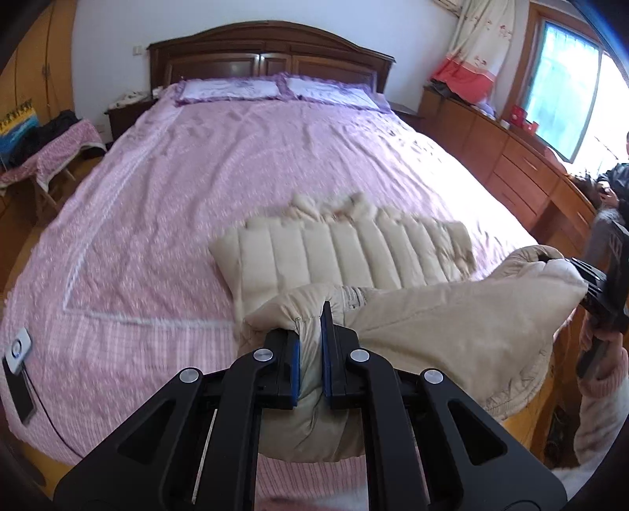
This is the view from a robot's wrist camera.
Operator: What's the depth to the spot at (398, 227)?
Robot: 44.1 cm.
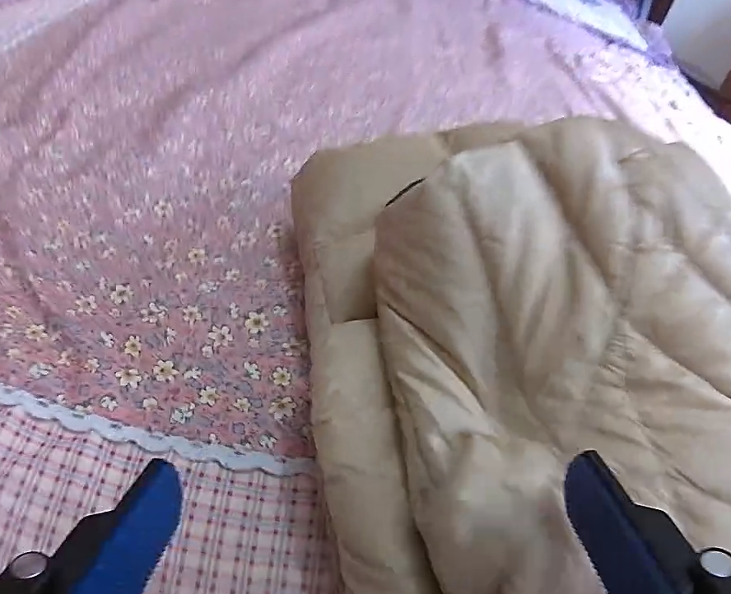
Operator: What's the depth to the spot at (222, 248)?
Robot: 26.3 cm.
